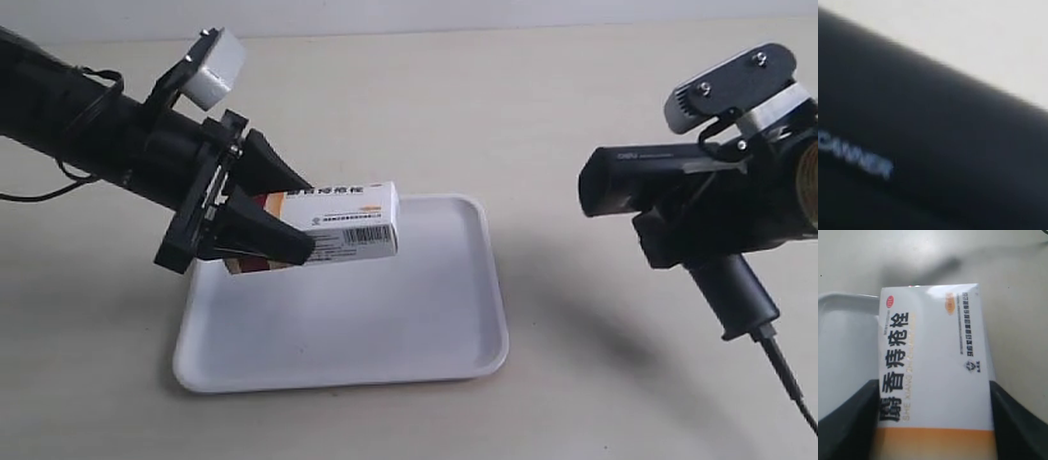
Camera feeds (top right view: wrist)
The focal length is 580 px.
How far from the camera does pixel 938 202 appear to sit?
3.11 inches

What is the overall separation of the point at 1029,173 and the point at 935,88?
19 mm

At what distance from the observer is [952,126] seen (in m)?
0.08

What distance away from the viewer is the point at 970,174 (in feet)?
0.26

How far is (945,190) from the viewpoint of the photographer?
0.08 m

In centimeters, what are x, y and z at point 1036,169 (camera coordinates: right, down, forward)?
(1.5, 0.8, 8.2)

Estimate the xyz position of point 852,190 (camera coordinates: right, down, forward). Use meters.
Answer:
(-0.011, 0.010, 0.079)

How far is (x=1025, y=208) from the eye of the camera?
0.08 meters

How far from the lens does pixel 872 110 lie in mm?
82

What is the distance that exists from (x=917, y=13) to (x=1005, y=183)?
19.8 centimetres

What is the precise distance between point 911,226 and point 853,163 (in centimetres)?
1.2

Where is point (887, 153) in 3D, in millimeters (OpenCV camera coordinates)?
(-6, 5, 80)

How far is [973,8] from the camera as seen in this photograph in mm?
272

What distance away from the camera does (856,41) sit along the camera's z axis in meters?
0.09

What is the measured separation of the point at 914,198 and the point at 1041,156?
0.065 feet

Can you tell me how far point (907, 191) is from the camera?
0.08m

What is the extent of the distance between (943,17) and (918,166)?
197 mm

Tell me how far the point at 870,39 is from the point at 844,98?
0.01 metres
